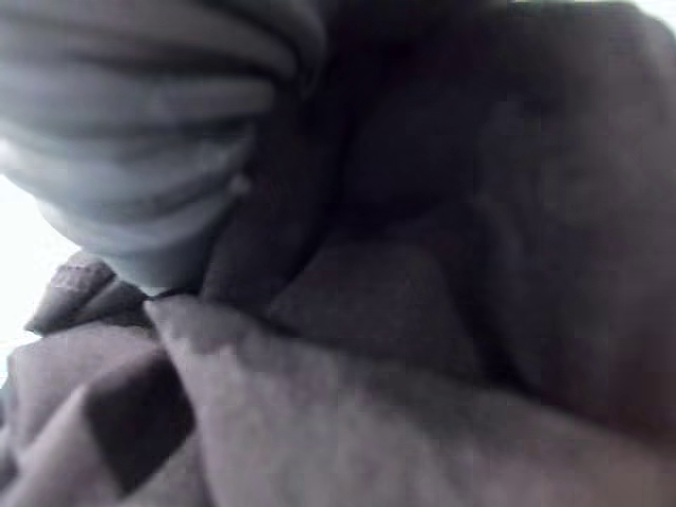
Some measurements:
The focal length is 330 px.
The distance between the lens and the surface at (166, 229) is 6.6 cm.
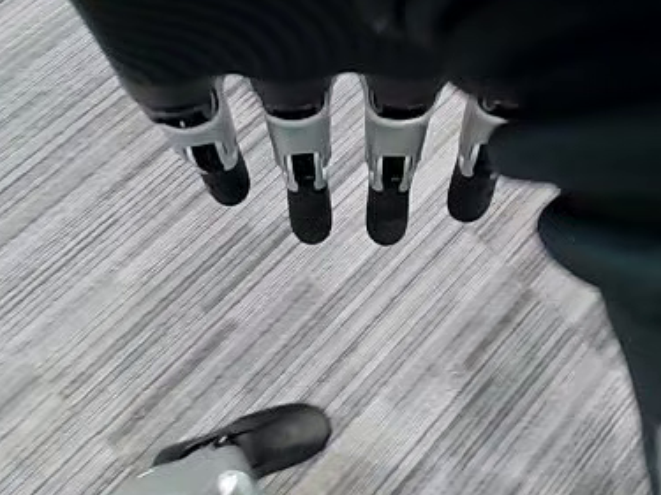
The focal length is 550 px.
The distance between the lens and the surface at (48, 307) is 57.1 cm.
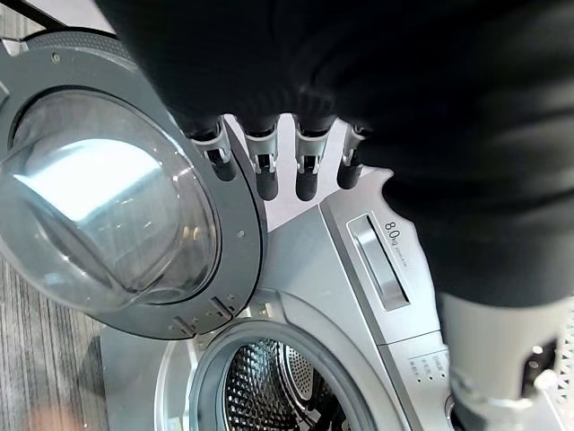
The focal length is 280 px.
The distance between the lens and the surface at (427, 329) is 31.8 cm.
